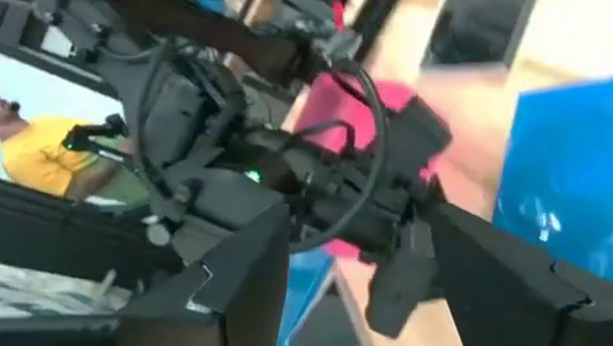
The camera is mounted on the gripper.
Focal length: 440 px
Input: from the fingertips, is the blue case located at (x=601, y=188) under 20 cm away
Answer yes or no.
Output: no
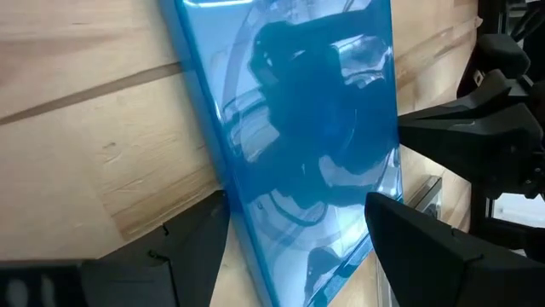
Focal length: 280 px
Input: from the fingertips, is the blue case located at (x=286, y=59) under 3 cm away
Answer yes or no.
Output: no
